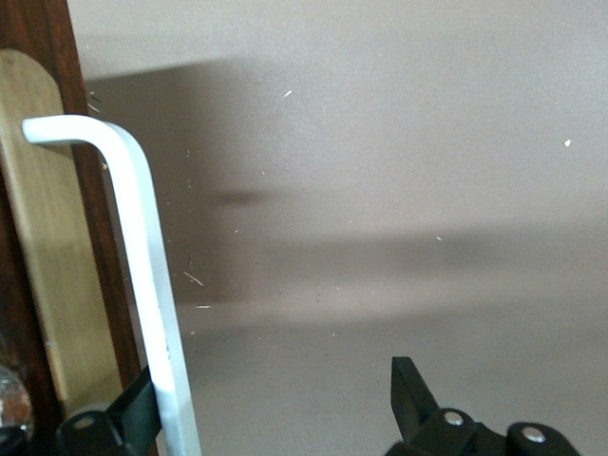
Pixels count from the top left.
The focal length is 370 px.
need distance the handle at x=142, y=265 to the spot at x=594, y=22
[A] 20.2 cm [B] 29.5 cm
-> [B] 29.5 cm
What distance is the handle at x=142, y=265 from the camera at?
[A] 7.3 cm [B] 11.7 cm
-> [B] 11.7 cm
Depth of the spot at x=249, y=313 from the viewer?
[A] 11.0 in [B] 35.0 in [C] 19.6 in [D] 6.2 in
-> [A] 11.0 in
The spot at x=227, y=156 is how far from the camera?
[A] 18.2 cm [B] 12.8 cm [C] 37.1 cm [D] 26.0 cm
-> [D] 26.0 cm
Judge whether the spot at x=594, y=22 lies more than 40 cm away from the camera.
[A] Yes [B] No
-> [B] No
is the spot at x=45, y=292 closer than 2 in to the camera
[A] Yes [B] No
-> [B] No
